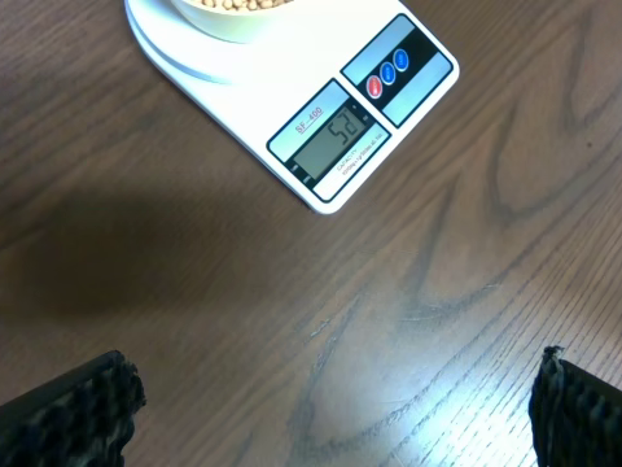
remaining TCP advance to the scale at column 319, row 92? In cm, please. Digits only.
22.1

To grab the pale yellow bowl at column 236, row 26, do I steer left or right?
left

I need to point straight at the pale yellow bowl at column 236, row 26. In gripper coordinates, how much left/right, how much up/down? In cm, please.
left: 5.7; up: 7.3

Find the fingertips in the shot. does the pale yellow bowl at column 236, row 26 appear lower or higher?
higher

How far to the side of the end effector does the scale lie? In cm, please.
left: 1.3

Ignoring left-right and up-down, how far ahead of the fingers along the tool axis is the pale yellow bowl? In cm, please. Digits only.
19.0

